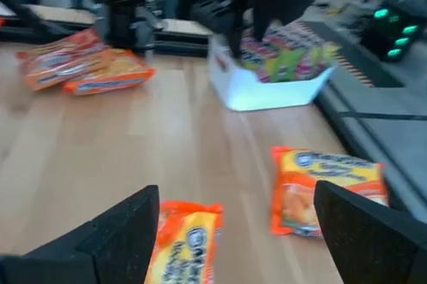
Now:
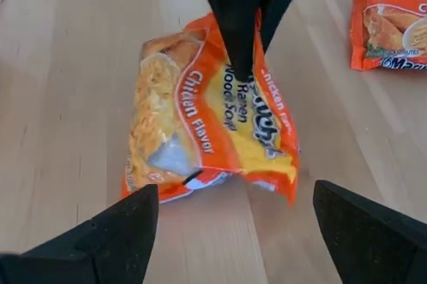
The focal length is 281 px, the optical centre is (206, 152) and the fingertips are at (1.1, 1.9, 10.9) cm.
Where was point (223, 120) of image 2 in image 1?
out of view
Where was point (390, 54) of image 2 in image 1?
[299, 225]
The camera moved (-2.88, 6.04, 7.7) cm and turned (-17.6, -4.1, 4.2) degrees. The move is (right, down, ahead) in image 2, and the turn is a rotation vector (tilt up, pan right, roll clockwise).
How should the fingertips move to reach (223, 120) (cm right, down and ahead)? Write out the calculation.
Match in image 1: out of view, so can't triangulate
Estimated depth ~ 16.9 cm
Right of the camera = (x - centre x) * depth / focal length = (223 - 206) * 16.9 / 281 = 1.0 cm
Down from the camera = (y - centre y) * depth / focal length = (120 - 152) * 16.9 / 281 = -1.9 cm
From the fingertips = (right, down, depth) - fingertips = (1.0, -1.9, 16.9) - (1.1, 1.9, 10.9) = (-0.1, -3.8, 6.0) cm
Between the fingers? no
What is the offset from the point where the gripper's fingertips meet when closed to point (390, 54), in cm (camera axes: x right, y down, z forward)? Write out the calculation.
Match in image 1: (299, 225)
Lens distortion: small
Corrected for the turn = (299, 225) rotated by (17.6, 4.1, -4.2) degrees = (321, 130)
Shift in y = 130 - 54 = 76 px
Pixels from centre = 130 - 152 = -22 px
Depth = (focal length * move down - pixels from centre * move ahead) / shift = (281 * 6.04 - (-22) * 7.7) / 76 = (1697.24 - (-169.4)) / 76 = 1866.64 / 76 = 24.6 cm
Right of the camera ~ 16.4 cm
Down from the camera ~ -8.8 cm
From the fingertips = (right, down, depth) - fingertips = (16.4, -8.8, 24.6) - (1.1, 1.9, 10.9) = (15.3, -10.7, 13.7) cm
Between the fingers? no
